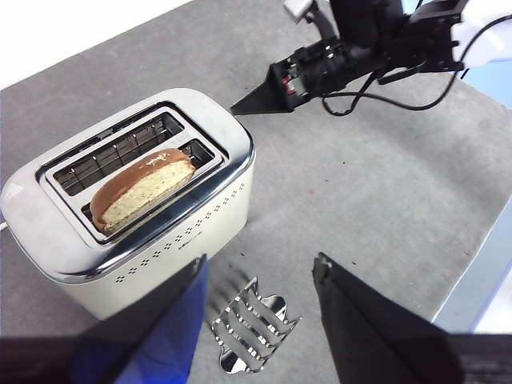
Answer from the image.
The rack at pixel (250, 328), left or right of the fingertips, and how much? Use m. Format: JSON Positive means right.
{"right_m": -0.016}
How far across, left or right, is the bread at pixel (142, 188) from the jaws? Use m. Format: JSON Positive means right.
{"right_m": -0.108}
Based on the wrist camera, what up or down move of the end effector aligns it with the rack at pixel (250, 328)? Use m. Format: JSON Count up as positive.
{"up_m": -0.265}
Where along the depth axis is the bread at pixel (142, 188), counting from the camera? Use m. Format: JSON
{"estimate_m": 0.329}
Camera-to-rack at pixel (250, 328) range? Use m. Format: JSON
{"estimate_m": 0.480}
